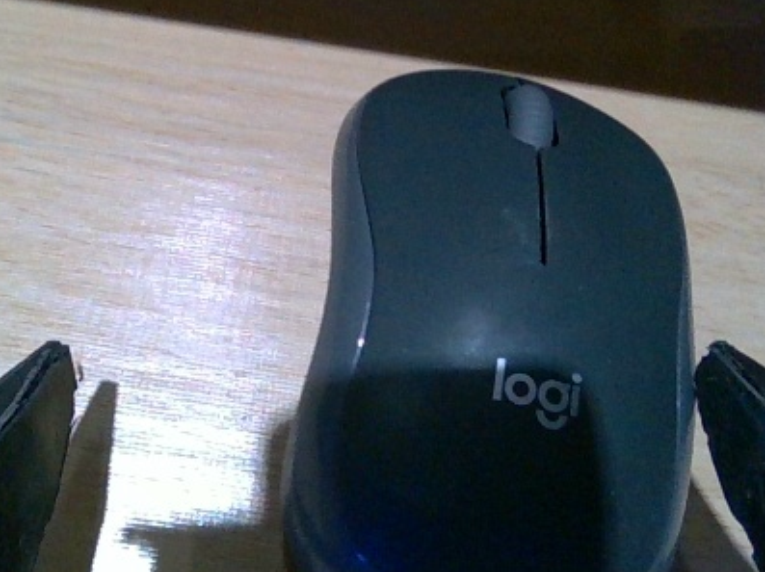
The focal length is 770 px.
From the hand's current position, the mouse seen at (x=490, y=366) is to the right.
